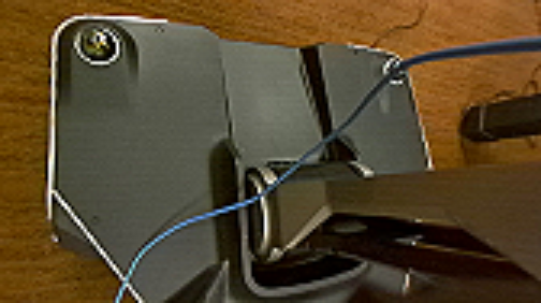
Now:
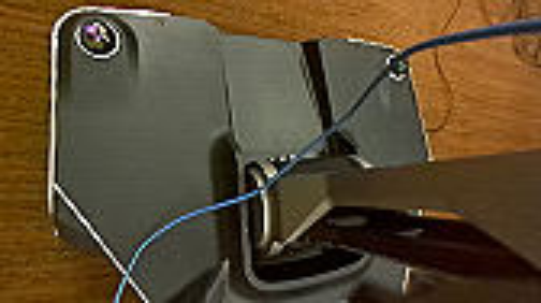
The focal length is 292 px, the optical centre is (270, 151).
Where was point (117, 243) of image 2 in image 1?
[116, 249]
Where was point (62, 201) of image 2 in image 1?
[62, 208]
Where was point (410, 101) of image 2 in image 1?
[410, 108]
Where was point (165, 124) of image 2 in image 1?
[165, 130]
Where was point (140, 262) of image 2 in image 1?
[139, 267]
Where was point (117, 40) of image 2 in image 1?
[117, 47]
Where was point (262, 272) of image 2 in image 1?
[262, 278]
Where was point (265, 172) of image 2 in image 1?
[265, 179]
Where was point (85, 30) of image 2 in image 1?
[85, 37]
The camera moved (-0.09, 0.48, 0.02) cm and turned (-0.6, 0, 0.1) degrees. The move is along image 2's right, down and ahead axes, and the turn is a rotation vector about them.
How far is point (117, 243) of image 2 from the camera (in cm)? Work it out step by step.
Same point in image 1: (116, 249)
Lens distortion: small
With the camera's turn undone = (116, 249) rotated by (0.6, 0, -0.1) degrees = (117, 246)
Disparity in y = 246 - 243 = 3 px, too small to triangulate
Estimated depth ≈ 35.4 cm
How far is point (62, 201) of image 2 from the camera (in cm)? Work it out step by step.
Same point in image 1: (62, 208)
Lens distortion: small
With the camera's turn undone = (62, 208) rotated by (0.6, 0, -0.1) degrees = (63, 205)
Disparity in y = 205 - 201 = 4 px, too small to triangulate
Estimated depth ≈ 34.5 cm
